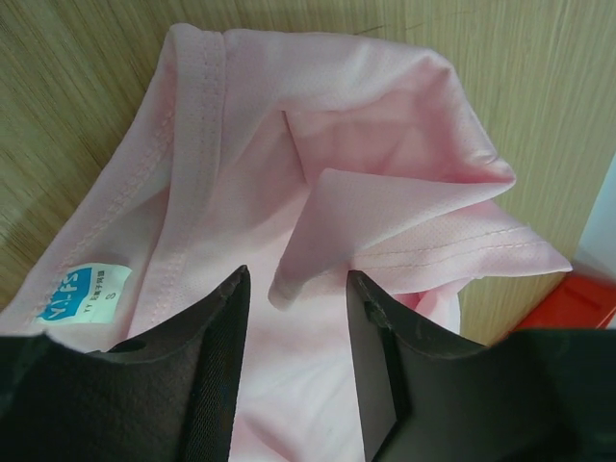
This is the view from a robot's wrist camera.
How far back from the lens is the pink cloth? 6.5 in
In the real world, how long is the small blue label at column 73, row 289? 0.9 in
